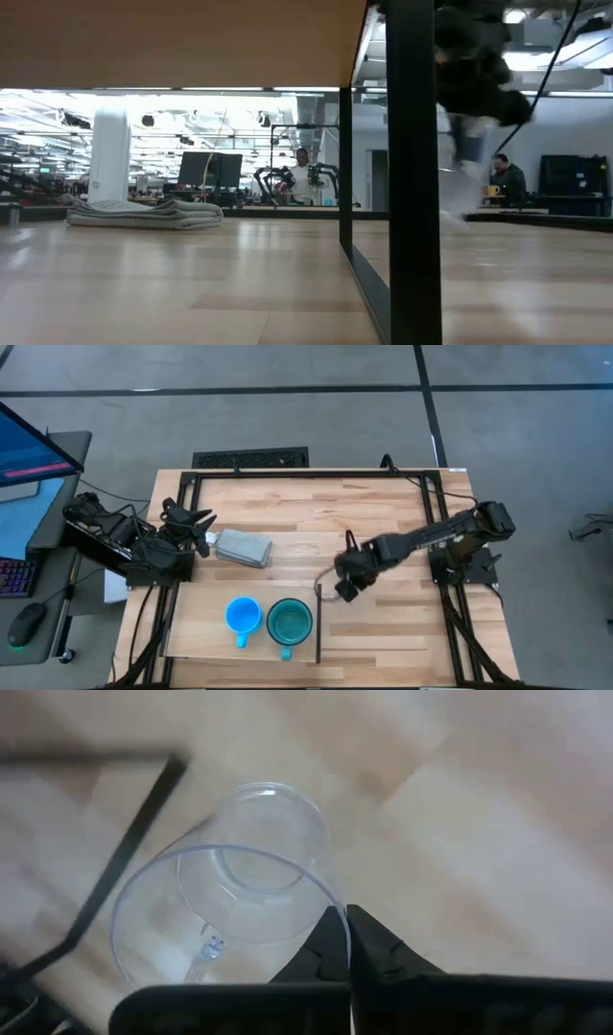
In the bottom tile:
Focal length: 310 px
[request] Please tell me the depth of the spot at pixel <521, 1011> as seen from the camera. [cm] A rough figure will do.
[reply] Close to 4 cm.
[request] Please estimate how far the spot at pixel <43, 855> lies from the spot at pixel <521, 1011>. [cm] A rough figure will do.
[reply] 30 cm or so.
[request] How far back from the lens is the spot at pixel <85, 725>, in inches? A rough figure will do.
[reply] It's roughly 7 in from the lens.
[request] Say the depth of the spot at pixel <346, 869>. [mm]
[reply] The depth is 184 mm.
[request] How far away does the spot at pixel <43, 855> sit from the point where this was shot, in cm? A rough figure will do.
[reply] Its depth is about 23 cm.
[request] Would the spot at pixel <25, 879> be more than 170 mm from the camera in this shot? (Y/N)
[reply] Y
